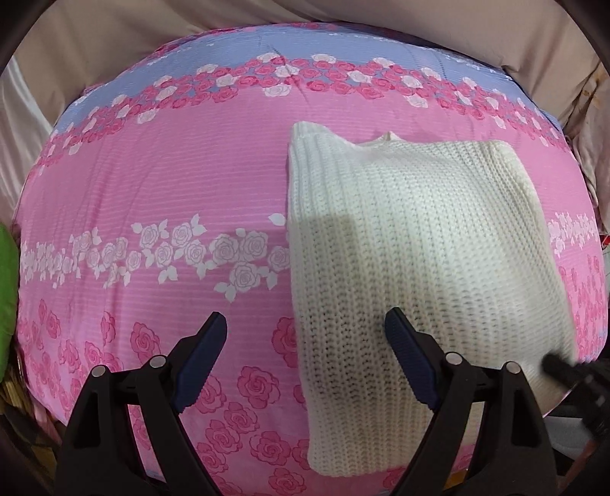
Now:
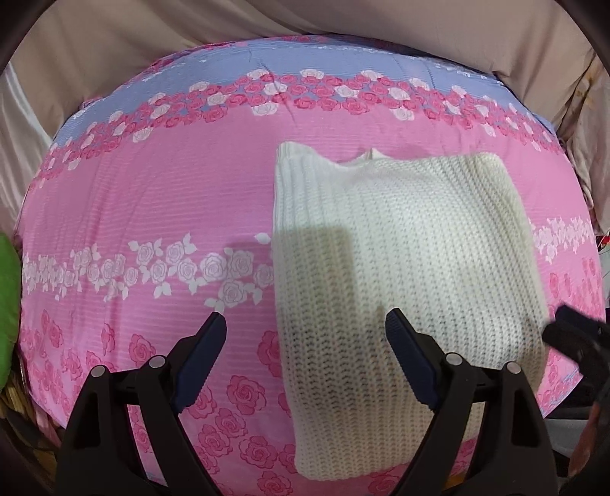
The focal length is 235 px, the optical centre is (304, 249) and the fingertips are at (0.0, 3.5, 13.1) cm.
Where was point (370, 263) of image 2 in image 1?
[391, 240]
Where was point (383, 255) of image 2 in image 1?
[404, 232]
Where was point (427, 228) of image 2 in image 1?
[447, 206]
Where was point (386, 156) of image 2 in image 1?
[401, 139]
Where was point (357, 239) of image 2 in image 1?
[377, 214]
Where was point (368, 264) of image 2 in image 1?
[389, 241]
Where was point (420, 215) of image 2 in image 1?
[439, 194]
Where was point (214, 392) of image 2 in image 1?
[223, 384]
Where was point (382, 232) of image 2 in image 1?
[403, 208]
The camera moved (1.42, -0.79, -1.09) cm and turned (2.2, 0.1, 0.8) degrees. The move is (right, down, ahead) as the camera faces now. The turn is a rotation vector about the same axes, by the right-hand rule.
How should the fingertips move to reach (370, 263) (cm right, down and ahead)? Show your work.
Match in image 1: (391, 240)
Lens distortion: too large to triangulate
Estimated depth ~ 13.6 cm
Right of the camera = (x - centre x) * depth / focal length = (370 - 304) * 13.6 / 235 = 3.8 cm
Down from the camera = (y - centre y) * depth / focal length = (263 - 249) * 13.6 / 235 = 0.8 cm
From the fingertips = (right, down, depth) - fingertips = (3.8, 0.8, 13.6) - (0.0, 3.5, 13.1) = (3.8, -2.7, 0.5) cm
Would the fingertips close on that exact spot? no
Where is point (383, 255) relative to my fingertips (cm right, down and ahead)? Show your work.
Match in image 1: (404, 232)
Lens distortion: too large to triangulate
Estimated depth ~ 13.8 cm
Right of the camera ~ 4.8 cm
Down from the camera ~ 0.4 cm
From the fingertips = (right, down, depth) - fingertips = (4.8, 0.4, 13.8) - (0.0, 3.5, 13.1) = (4.8, -3.1, 0.7) cm
Would the fingertips close on that exact spot? no
